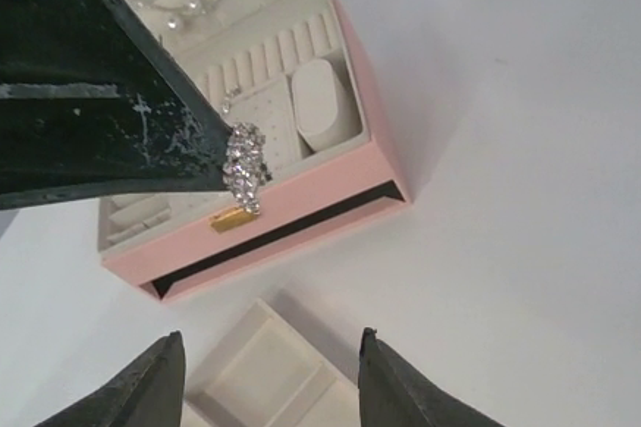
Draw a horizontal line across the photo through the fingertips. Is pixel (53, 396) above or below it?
Below.
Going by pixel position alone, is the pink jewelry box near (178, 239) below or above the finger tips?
Above.
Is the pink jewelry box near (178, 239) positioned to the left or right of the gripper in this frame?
Left.
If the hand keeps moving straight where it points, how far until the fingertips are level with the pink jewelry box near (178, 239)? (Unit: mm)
240 mm.
